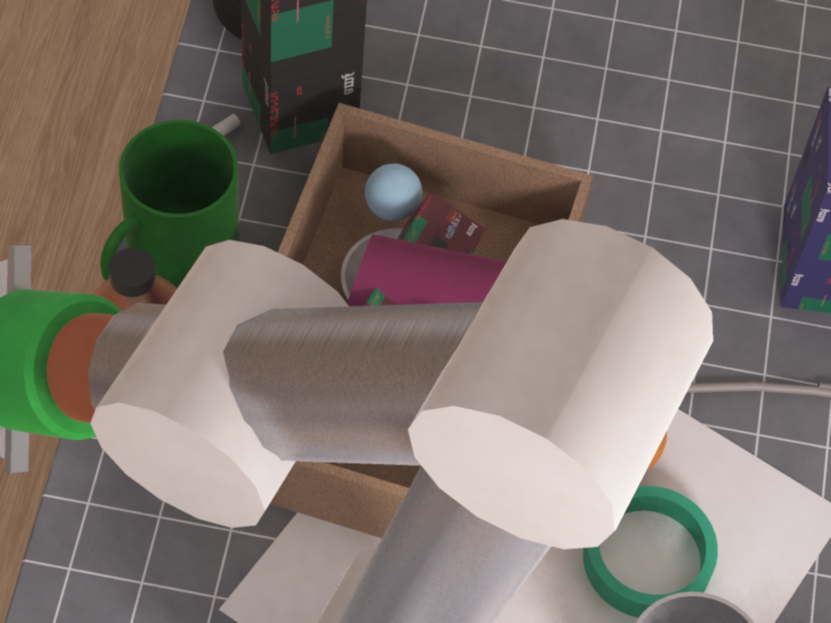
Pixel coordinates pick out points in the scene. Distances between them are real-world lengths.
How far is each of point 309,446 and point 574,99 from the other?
741mm

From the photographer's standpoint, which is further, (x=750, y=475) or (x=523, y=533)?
(x=750, y=475)

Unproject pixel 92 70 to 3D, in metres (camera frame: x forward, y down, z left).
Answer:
(2.667, -0.294, 0.392)

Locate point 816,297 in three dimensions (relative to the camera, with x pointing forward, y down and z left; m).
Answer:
(1.660, -0.011, -0.304)

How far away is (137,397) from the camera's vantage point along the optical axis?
3.632 ft

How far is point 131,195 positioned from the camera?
156.3 centimetres

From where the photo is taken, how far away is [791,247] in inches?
65.43

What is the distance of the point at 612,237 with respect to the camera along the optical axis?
99.9 centimetres

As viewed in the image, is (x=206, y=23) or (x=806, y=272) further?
(x=206, y=23)

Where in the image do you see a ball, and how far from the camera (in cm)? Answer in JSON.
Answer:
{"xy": [393, 192], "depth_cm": 161.9}

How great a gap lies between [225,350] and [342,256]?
22.11 inches

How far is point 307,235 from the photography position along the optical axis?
5.414 ft

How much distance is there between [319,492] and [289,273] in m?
0.409

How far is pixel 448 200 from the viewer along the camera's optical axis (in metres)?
1.705

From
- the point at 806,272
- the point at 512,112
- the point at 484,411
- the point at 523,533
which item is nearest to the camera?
the point at 484,411

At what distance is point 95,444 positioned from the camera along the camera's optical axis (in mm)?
1583

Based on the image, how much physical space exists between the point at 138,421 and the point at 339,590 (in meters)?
0.326

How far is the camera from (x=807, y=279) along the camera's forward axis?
5.382ft
